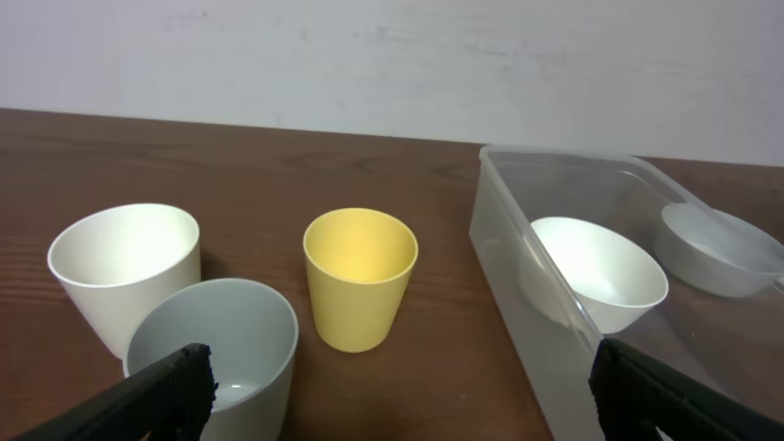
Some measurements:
**Question:** Taking the yellow cup seen at (360, 245) as reference, does the container seen at (714, 335) lie to the right or left of it in the picture?
**Answer:** Right

**Question:** Relative to the white bowl seen at (616, 277), is the gripper on the right? Reply YES or NO.
**Answer:** NO

**Question:** If the fingertips moved straight toward the white cup seen at (124, 255) and could travel 16 inches, would they fall short of it? Reply YES or NO.
**Answer:** NO

**Question:** In the image, should the yellow cup seen at (360, 245) move up or down to reach the container seen at (714, 335)?
**Answer:** Down

**Question:** Quick check: if the gripper pushes 10 inches straight ahead, do the fingertips stop short of the container seen at (714, 335)? Reply YES or NO.
**Answer:** NO

